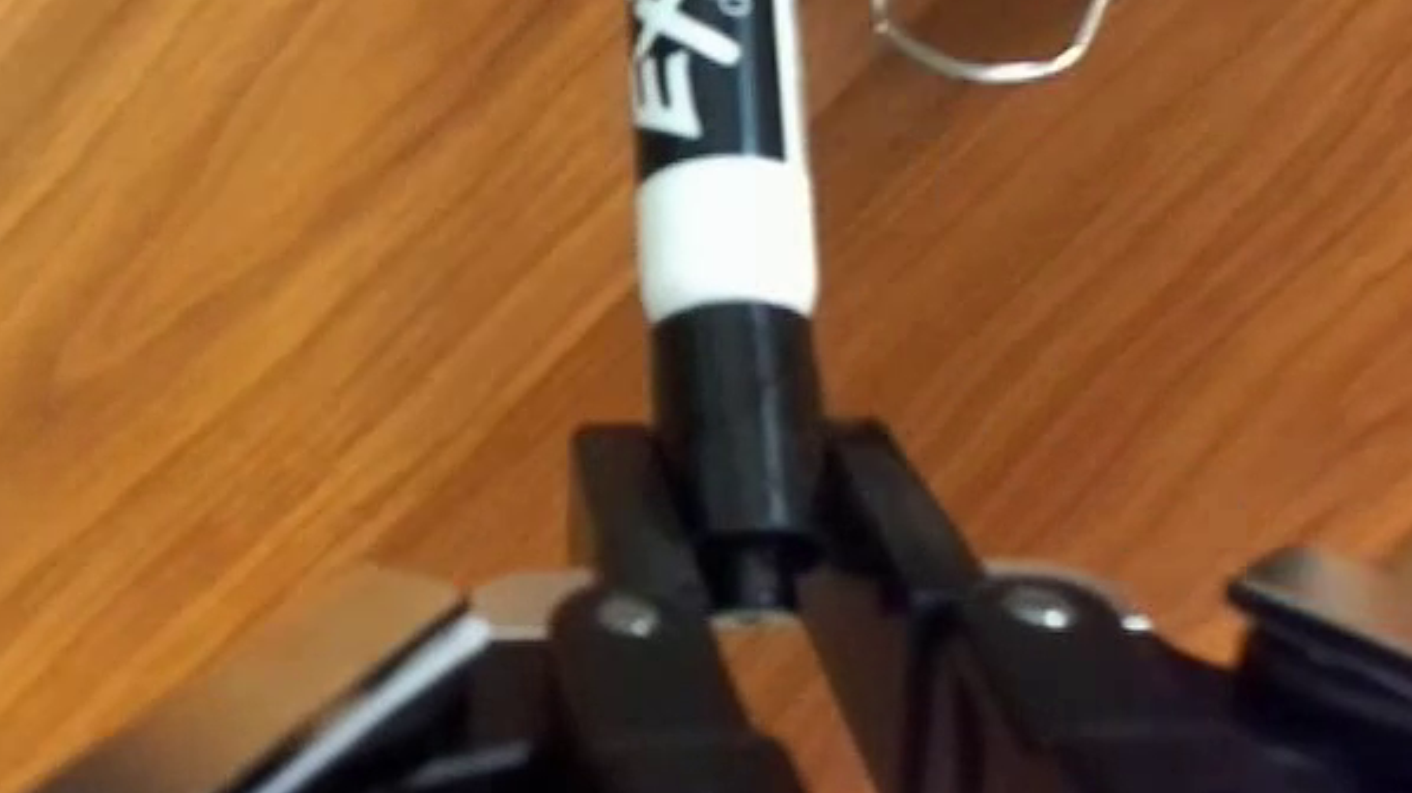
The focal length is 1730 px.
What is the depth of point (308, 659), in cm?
11.9
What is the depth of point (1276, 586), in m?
0.12
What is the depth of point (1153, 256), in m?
0.32
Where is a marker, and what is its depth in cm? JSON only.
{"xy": [721, 142], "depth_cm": 16.6}
